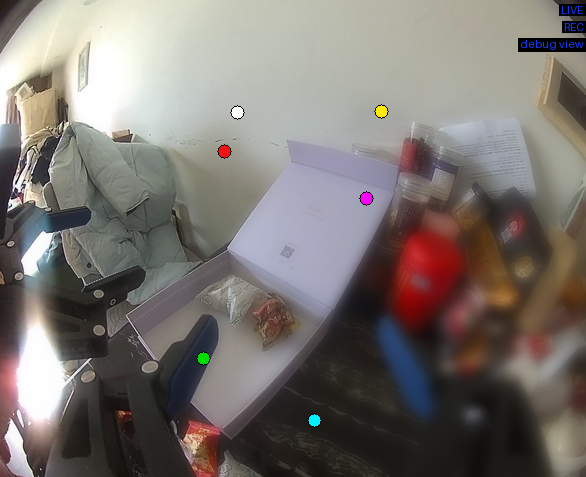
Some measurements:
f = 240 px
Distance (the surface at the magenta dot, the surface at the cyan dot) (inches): 13.9
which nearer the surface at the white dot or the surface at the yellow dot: surface at the yellow dot
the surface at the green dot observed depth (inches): 3.5
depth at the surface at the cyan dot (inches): 9.5
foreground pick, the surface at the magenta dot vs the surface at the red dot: surface at the magenta dot
